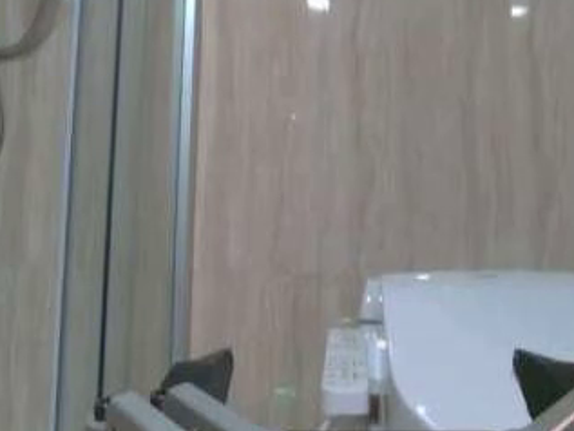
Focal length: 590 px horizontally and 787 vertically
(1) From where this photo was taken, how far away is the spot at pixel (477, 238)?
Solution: About 126.5 centimeters.
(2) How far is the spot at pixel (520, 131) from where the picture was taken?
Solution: About 127.6 centimeters.
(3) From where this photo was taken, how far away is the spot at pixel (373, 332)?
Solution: About 99.4 centimeters.
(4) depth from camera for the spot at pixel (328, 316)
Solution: About 127.3 centimeters.
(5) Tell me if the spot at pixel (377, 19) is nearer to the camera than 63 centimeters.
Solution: No.
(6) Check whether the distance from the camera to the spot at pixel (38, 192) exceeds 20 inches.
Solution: Yes.
